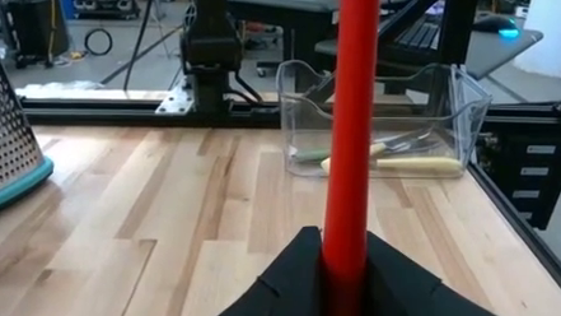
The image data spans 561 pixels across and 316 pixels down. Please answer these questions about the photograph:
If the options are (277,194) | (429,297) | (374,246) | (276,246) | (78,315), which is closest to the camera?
(429,297)

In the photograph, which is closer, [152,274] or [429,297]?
[429,297]

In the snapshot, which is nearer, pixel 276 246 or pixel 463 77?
pixel 276 246

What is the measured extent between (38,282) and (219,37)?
362mm

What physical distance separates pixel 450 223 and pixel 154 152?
0.410 metres

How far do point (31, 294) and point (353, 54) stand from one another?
0.379m

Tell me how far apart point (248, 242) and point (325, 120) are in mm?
226

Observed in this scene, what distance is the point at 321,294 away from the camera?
87mm

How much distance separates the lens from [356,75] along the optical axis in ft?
0.261

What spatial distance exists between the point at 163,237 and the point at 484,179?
15.62 inches

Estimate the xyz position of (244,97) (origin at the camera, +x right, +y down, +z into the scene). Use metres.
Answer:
(-0.059, -0.101, 0.702)

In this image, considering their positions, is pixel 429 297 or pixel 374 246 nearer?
pixel 429 297

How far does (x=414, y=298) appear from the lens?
2.61 inches

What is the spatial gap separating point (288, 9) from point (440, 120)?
0.589m

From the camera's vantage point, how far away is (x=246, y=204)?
0.478 m

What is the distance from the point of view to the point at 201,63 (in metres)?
0.594

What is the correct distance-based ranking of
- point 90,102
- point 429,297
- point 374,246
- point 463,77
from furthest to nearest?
point 90,102 > point 463,77 > point 374,246 > point 429,297

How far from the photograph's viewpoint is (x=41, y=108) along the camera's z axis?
699 mm

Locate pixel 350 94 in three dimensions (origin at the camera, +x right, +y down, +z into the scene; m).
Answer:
(0.014, -0.012, 0.080)

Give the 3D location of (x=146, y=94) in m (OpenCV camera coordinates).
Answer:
(-0.242, -0.114, 0.767)

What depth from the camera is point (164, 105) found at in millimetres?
695

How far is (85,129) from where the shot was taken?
2.213 ft

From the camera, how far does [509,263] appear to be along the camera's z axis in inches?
14.79
